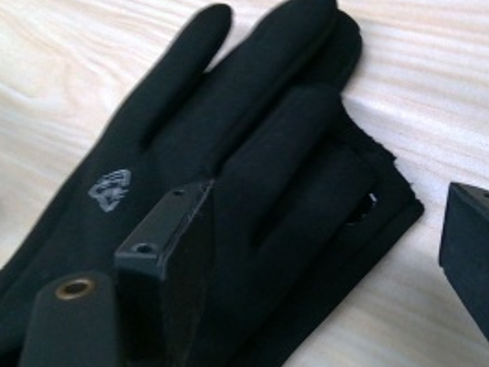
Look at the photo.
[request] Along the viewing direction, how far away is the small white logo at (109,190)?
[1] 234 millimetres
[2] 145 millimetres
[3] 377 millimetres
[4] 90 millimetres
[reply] 2
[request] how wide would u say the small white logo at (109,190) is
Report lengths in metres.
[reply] 0.015 metres
